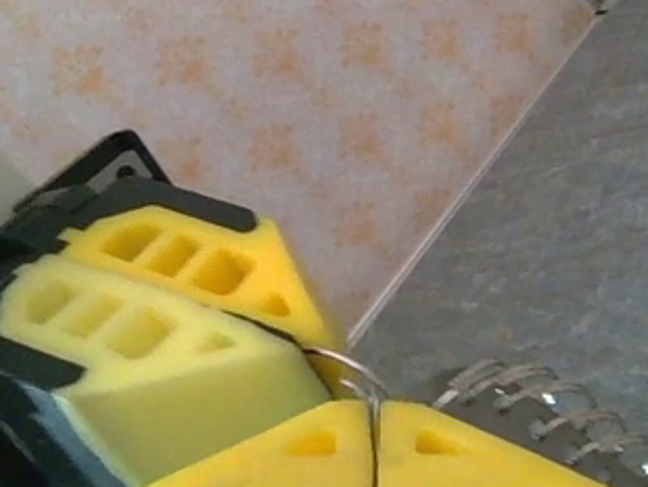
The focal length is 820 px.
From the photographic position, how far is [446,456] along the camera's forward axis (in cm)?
7.9

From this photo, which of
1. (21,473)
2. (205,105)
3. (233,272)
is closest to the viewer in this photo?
(233,272)

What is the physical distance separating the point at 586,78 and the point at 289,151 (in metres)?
0.305

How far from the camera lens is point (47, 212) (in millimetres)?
174

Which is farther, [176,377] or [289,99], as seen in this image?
[289,99]

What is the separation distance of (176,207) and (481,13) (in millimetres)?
780

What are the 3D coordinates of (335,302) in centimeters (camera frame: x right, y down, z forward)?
(1.3, 5.9, 87.5)

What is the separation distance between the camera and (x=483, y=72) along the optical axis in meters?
0.891

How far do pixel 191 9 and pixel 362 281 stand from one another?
33.2 centimetres

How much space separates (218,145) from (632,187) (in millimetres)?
390

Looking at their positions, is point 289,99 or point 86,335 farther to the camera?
point 289,99

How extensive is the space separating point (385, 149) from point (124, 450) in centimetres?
75.0

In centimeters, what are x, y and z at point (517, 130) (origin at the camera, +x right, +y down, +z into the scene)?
(19.5, -11.4, 80.7)

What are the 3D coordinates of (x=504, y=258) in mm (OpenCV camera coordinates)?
(153, 11, 687)

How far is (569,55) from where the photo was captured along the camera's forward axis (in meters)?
0.840

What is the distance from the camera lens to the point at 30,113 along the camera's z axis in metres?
0.735

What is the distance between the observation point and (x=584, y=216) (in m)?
0.643

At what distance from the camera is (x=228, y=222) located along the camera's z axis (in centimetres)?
15.9

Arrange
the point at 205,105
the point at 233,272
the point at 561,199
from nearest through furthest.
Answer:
1. the point at 233,272
2. the point at 561,199
3. the point at 205,105

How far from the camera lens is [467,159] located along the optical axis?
90.3cm

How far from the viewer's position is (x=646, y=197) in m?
0.601

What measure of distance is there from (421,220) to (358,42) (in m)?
0.206

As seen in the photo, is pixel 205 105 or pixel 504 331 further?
pixel 205 105
